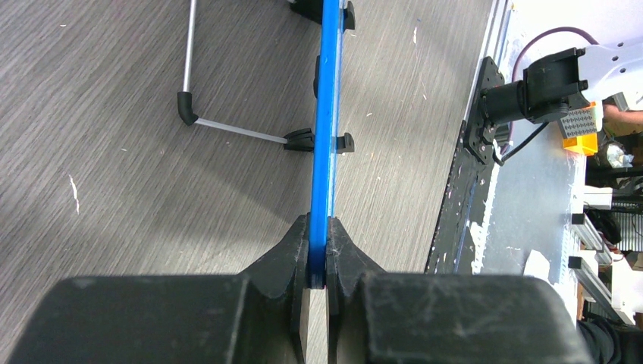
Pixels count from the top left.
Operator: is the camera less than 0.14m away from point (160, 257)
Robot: No
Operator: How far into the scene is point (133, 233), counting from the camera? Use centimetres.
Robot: 23.2cm
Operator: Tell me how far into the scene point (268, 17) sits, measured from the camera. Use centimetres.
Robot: 31.7cm
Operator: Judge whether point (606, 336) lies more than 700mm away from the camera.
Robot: Yes
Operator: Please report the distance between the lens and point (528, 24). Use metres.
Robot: 0.729m
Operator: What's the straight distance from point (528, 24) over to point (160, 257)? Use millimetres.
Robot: 867mm
